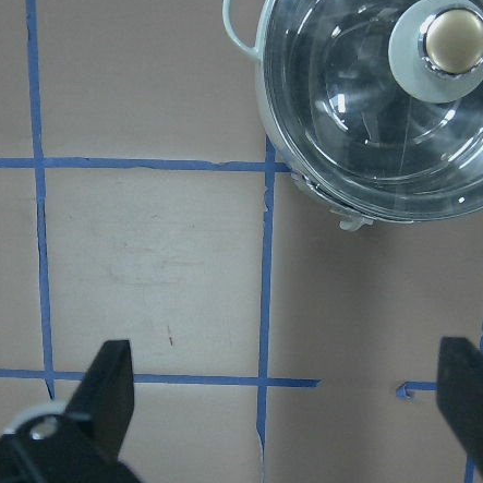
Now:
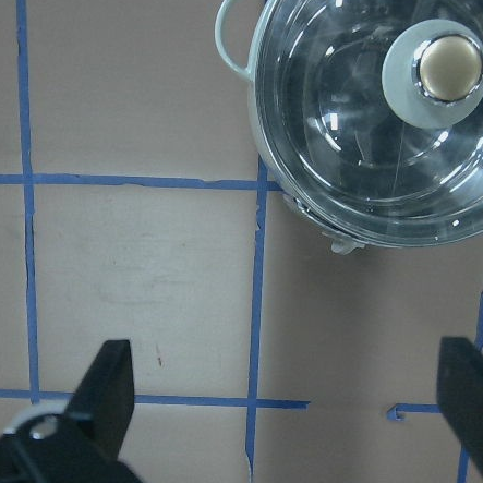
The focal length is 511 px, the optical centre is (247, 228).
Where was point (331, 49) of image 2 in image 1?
[338, 30]
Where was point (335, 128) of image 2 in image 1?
[342, 110]
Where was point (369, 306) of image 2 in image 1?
[376, 285]
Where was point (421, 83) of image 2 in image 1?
[428, 57]
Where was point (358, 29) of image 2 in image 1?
[363, 10]
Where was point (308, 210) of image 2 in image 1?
[316, 187]
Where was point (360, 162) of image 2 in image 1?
[367, 142]
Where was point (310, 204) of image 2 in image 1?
[318, 180]
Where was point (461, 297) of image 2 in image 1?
[468, 275]
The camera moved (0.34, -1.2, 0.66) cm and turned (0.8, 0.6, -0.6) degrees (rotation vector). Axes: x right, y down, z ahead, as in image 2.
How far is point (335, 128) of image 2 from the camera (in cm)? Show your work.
Match in image 1: (342, 110)
Lens distortion: small
Corrected for the turn = (342, 110) rotated by (-0.8, -0.6, 0.6) degrees = (337, 119)
Shift in y = 119 - 128 = -9 px, too small to triangulate
Depth: about 44.4 cm
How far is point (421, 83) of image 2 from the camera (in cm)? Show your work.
Match in image 1: (428, 57)
Lens distortion: small
Corrected for the turn = (428, 57) rotated by (-0.8, -0.6, 0.6) degrees = (423, 67)
Shift in y = 67 - 83 = -16 px
Pixels from centre = 67 - 228 = -161 px
Depth = (focal length * move down - pixels from centre * move ahead) / shift = (511 * (-1.2) - (-161) * 0.66) / (-16) = (-613.2 - (-106.26)) / (-16) = -506.94 / (-16) = 31.7 cm
